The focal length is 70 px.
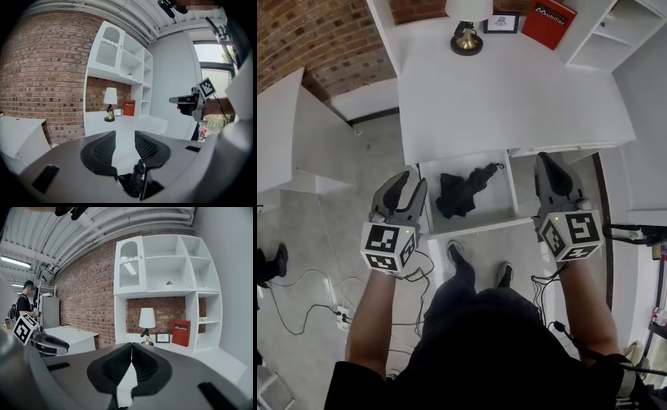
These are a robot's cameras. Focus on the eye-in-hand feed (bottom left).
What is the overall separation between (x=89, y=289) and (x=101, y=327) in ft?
2.389

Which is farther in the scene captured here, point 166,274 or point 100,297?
point 100,297

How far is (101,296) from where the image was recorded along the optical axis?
1117 mm

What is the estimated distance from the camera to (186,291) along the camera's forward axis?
1.520 ft

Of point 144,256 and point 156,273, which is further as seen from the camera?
point 156,273

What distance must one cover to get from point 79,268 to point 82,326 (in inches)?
54.35

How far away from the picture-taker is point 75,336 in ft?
3.053

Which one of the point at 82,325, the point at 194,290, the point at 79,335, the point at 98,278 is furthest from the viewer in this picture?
the point at 82,325

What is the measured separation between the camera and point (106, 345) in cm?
107.4

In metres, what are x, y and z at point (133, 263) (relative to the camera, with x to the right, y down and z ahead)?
(0.058, -0.406, 0.577)

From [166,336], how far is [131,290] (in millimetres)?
612

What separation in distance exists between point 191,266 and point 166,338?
742 mm

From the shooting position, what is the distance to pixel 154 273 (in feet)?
2.450

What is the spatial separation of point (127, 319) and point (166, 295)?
570mm

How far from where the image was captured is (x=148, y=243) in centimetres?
62.6

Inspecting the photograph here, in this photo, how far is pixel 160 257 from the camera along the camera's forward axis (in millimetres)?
505

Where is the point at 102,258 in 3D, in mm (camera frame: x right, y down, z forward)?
(-465, -938, 1154)

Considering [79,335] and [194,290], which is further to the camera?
[79,335]

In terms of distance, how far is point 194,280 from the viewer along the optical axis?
15.87 inches

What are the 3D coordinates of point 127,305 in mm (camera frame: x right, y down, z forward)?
(18, -47, 938)

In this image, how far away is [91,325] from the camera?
119.7 cm

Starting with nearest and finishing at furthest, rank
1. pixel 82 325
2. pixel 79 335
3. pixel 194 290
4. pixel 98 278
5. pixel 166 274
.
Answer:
pixel 194 290, pixel 166 274, pixel 79 335, pixel 98 278, pixel 82 325

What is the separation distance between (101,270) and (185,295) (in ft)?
4.332
